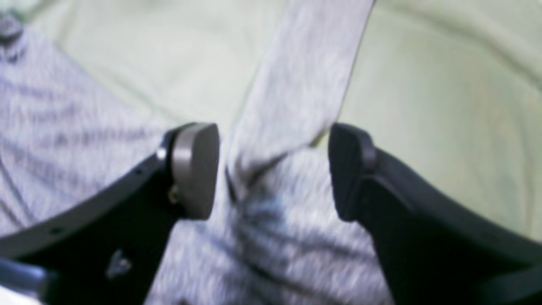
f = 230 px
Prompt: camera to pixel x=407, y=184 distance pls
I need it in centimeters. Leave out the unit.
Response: 6.6

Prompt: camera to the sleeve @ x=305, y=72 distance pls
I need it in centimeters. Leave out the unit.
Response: 23.6

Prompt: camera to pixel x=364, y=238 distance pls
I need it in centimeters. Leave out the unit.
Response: 15.2

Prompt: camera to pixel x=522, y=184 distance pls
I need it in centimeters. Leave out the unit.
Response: 18.7

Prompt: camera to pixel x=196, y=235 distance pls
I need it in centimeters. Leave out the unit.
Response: 16.7

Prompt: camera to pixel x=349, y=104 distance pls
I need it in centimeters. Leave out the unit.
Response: 22.3

